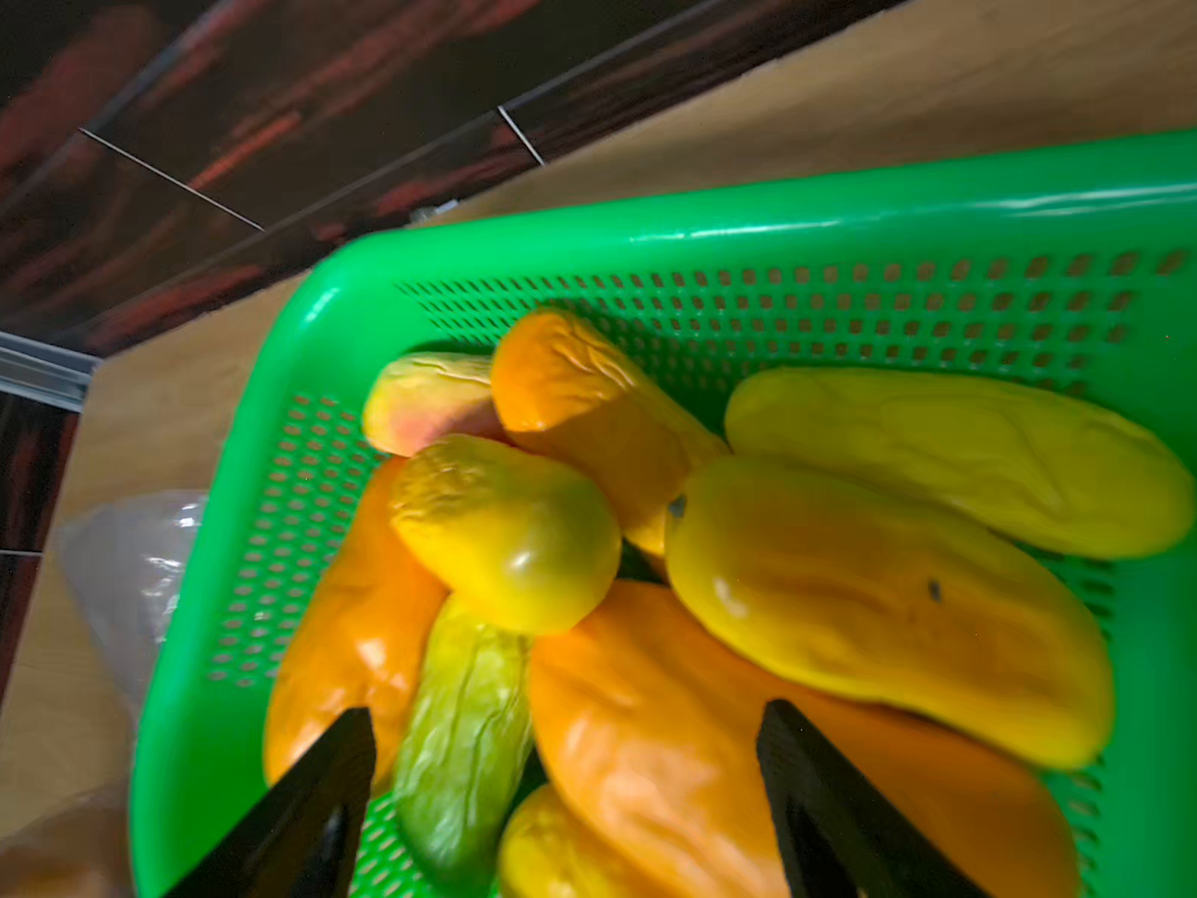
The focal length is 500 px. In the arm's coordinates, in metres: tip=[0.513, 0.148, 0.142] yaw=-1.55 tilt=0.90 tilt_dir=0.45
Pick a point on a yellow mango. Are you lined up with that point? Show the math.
Yellow mango: pixel (502, 518)
Spot straight below the gripper: (645, 700)
Offset right in the picture ≈ -0.032 m
Offset up in the picture ≈ 0.046 m
Picture right, in the arm's axes = (cos(yaw), sin(yaw)) = (cos(-1.55), sin(-1.55)) = (0.021, -1.000)
Picture up, in the arm's axes = (-sin(yaw), cos(yaw)) = (1.000, 0.021)
Move = offset right · picture right + offset up · picture up = -0.032 · (0.021, -1.000) + 0.046 · (1.000, 0.021) = (0.045, 0.033) m
Target = tip + move = (0.513, 0.148) + (0.045, 0.033) = (0.558, 0.181) m
Length of the move = √(0.045² + 0.033²) = 0.056 m
Lined up (within 0.02 m)? 0.056 ≥ 0.02, so no
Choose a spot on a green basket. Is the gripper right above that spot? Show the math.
Green basket: pixel (1065, 269)
Spot straight below the gripper: (645, 700)
Offset right in the picture ≈ 0.110 m
Offset up in the picture ≈ 0.095 m
Picture right, in the arm's axes = (cos(yaw), sin(yaw)) = (cos(-1.55), sin(-1.55)) = (0.021, -1.000)
Picture up, in the arm's axes = (-sin(yaw), cos(yaw)) = (1.000, 0.021)
Move = offset right · picture right + offset up · picture up = 0.110 · (0.021, -1.000) + 0.095 · (1.000, 0.021) = (0.097, -0.108) m
Target = tip + move = (0.513, 0.148) + (0.097, -0.108) = (0.610, 0.040) m
Length of the move = √(0.097² + (-0.108)²) = 0.145 m
Lined up (within 0.02 m)? 0.145 ≥ 0.02, so no
